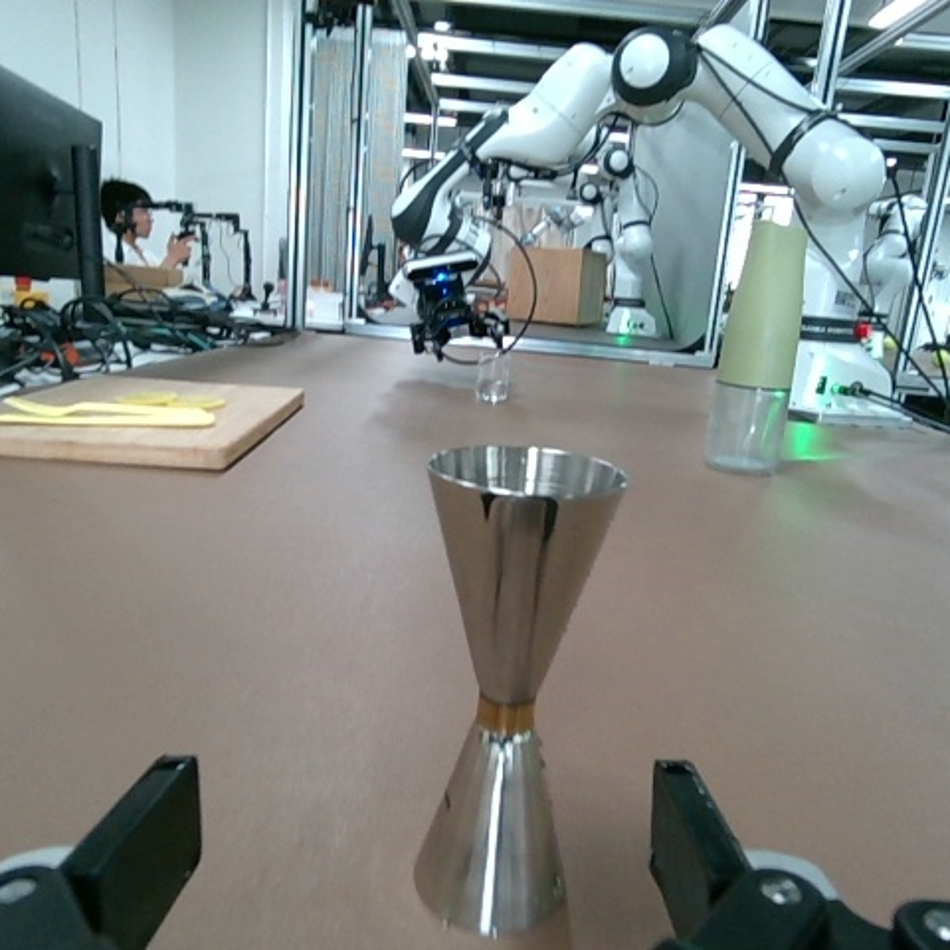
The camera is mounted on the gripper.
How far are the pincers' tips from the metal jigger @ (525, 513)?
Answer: 0.060 m.
